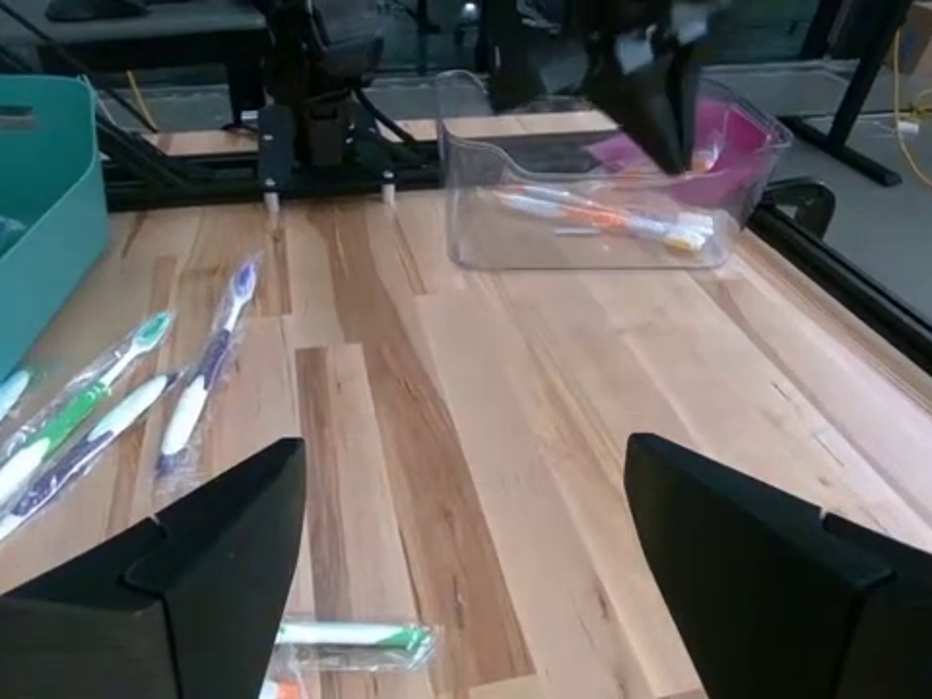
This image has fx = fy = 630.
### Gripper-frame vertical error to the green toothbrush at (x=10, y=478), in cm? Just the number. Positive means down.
11.9

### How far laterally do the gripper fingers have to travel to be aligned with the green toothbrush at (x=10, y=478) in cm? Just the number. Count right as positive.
-22.0

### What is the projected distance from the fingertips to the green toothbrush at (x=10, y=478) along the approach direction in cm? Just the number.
17.9

